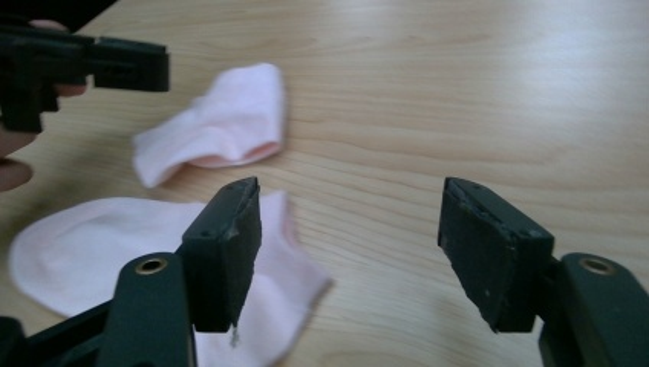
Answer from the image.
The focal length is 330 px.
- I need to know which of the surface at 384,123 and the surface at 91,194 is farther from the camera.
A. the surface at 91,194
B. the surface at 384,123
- A.
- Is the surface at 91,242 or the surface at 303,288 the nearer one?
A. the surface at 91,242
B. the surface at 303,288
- B.
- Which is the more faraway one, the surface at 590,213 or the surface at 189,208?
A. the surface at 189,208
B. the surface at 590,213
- A.
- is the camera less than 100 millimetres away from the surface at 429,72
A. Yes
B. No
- B.
